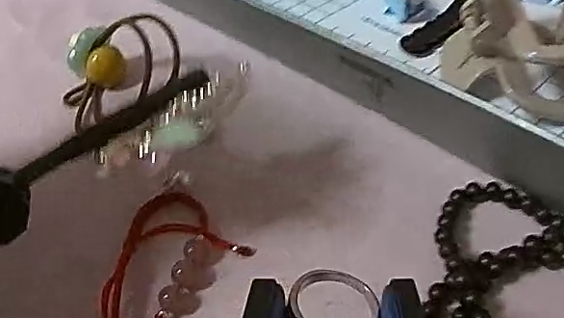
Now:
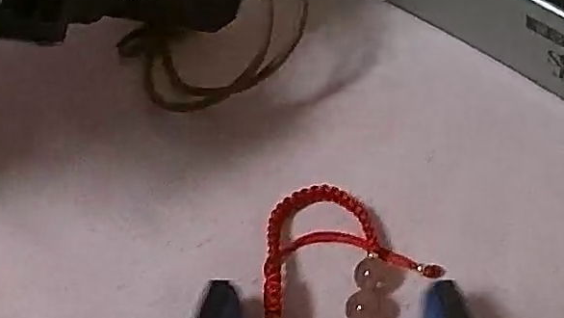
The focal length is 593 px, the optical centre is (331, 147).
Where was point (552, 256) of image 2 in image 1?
[344, 242]
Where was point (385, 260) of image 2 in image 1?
[210, 243]
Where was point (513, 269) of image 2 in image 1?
[308, 251]
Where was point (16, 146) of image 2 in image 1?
out of view
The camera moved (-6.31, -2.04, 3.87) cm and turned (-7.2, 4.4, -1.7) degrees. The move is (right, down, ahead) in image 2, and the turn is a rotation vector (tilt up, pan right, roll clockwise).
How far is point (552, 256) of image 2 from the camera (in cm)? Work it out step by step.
In image 1: (344, 242)
Lens distortion: too large to triangulate
Depth ≈ 13.4 cm
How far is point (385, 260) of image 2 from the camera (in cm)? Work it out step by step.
In image 1: (210, 243)
Lens distortion: small
Corrected for the turn = (210, 243) rotated by (7.2, -4.4, 1.7) degrees = (162, 164)
Disparity in x = 162 - 385 = -223 px
Pixels from centre = 162 - 331 = -169 px
Depth = (focal length × move right - pixels from centre × move ahead) / disparity = (593 × (-6.31) - (-169) × 3.87) / (-223) = (-3741.83 - (-654.03)) / (-223) = -3087.8 / (-223) = 13.8 cm
